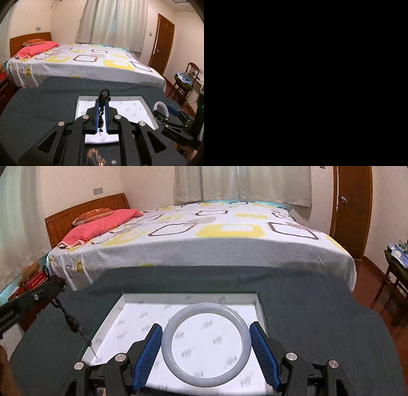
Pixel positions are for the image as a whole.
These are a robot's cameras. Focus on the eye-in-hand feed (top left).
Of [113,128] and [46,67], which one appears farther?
[46,67]

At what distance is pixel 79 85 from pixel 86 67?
154mm

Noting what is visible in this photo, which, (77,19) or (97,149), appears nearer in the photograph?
(97,149)

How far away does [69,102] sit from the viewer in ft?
1.066

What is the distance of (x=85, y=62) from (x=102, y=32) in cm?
135.6

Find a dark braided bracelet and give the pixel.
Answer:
(102, 108)

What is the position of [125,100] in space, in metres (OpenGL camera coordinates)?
(0.117, -0.091, -0.377)

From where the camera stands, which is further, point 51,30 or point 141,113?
point 51,30

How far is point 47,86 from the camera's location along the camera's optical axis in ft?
1.312

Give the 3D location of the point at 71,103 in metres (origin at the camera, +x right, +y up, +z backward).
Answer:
(-0.138, -0.092, -0.325)

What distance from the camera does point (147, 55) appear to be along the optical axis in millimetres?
1838

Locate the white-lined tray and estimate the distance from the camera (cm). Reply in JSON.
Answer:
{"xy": [127, 110], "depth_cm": 32.9}

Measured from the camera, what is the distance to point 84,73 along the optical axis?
551mm

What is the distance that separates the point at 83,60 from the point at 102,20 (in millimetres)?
1414

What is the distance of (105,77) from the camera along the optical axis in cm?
55.9

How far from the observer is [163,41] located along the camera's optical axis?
1536 mm

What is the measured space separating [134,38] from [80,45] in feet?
4.145

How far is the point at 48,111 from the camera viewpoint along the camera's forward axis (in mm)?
257

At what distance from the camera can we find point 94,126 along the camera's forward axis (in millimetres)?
64
